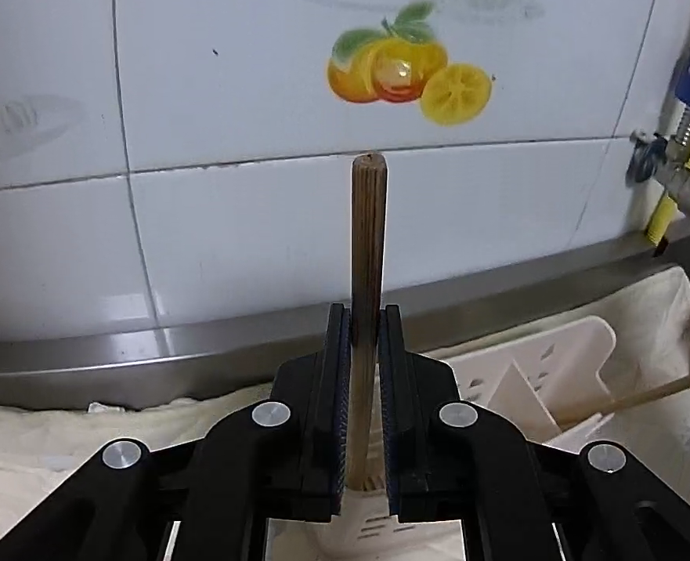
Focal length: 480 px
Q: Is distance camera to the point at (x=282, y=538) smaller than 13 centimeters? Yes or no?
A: no
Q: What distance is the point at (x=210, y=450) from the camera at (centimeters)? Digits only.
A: 7.1
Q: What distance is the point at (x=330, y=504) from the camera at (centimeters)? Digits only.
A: 7.0
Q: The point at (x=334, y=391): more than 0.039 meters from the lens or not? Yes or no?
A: yes
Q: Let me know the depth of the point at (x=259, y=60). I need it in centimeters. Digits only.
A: 19.9
